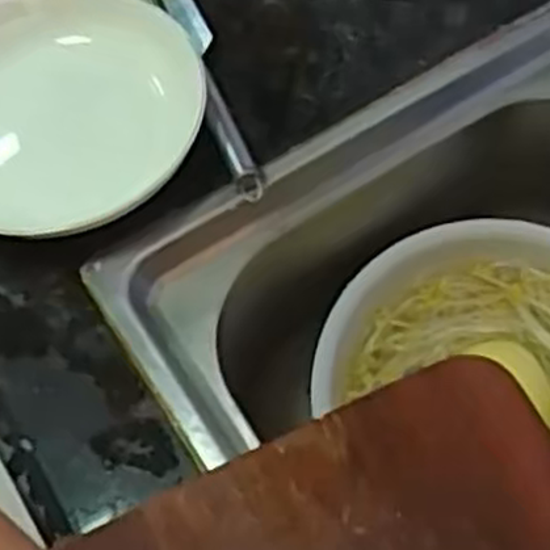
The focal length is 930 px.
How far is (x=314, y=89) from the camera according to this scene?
22.79 inches

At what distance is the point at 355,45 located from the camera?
59.8cm

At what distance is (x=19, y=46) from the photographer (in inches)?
22.36

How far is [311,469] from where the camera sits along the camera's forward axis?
1.506ft

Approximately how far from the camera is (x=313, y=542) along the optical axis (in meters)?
0.444

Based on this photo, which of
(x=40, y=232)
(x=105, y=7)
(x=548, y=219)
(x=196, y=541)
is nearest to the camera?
(x=196, y=541)

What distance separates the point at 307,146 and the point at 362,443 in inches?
7.55

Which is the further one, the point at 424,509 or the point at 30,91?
the point at 30,91

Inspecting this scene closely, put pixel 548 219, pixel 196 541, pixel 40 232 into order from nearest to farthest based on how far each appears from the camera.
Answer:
pixel 196 541
pixel 40 232
pixel 548 219

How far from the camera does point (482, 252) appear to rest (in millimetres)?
657

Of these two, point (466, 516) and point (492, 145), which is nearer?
point (466, 516)

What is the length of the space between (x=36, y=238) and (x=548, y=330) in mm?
348

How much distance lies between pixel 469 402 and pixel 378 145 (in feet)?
0.617

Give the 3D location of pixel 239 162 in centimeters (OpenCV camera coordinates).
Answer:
(-2.0, -6.6, 54.9)

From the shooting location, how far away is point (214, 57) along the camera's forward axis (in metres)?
0.594

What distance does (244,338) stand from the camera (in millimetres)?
627

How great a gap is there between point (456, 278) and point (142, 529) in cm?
31.0

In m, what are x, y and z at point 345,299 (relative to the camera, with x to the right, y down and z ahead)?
(0.048, 0.017, 0.632)

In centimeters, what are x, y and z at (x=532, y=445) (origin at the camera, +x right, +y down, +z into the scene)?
(12.9, 8.6, 46.2)

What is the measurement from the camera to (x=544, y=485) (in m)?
0.452

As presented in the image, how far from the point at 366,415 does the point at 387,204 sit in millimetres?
203

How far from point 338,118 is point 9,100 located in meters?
0.195
